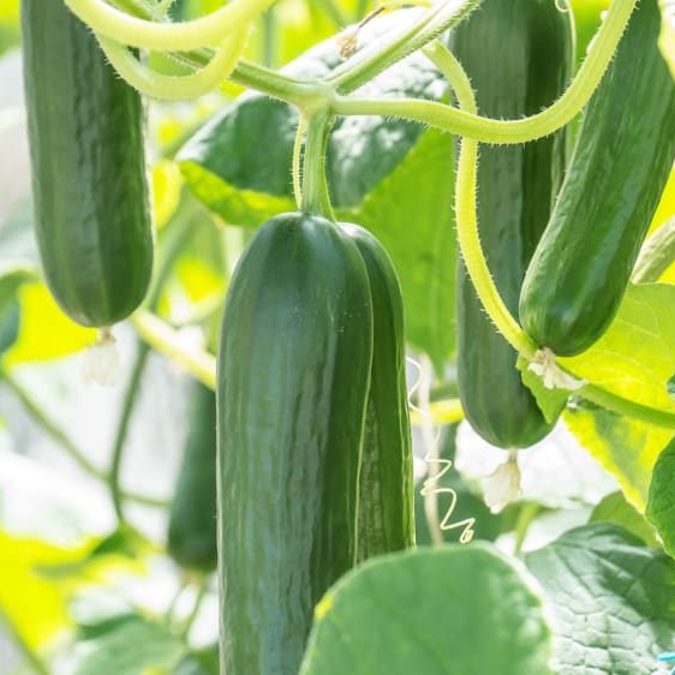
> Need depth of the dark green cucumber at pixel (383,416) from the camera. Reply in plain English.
Around 600 mm.
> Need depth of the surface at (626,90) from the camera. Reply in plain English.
Around 590 mm.
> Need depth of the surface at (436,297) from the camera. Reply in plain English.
Around 809 mm.
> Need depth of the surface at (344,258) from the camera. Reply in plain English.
Around 571 mm.
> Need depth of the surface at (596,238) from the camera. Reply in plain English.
Around 589 mm.
